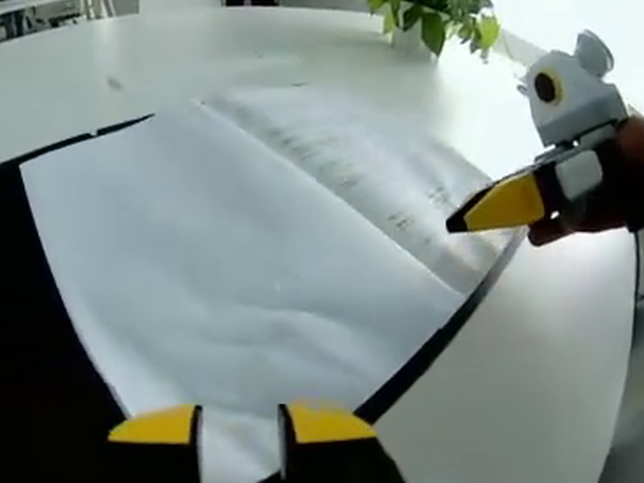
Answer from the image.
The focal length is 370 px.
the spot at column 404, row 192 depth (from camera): 28.2 cm
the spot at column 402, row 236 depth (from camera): 24.3 cm
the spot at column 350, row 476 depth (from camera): 7.3 cm
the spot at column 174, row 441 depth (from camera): 8.4 cm
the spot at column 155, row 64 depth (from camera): 44.8 cm
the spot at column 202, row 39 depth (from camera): 58.5 cm
